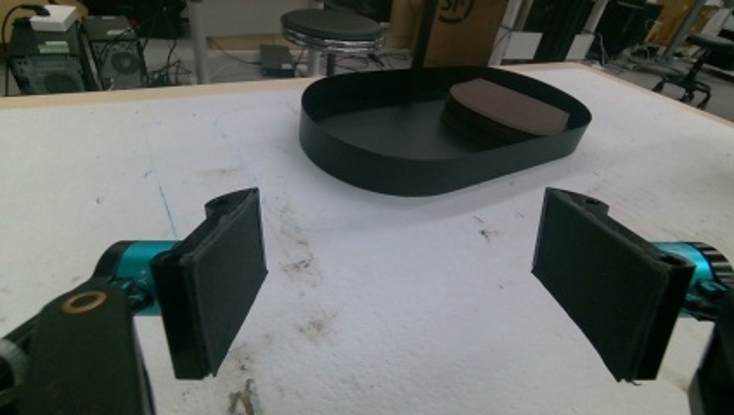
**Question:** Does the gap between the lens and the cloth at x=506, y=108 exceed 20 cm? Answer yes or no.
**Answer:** Yes.

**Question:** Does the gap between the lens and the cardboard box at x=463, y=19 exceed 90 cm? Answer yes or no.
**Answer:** Yes.

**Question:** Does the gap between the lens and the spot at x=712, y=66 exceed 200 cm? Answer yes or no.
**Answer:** Yes.

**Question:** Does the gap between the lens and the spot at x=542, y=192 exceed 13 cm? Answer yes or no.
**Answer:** Yes.

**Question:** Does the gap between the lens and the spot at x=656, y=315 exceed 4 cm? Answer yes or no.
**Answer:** Yes.

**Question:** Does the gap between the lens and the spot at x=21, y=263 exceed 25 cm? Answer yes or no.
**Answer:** No.

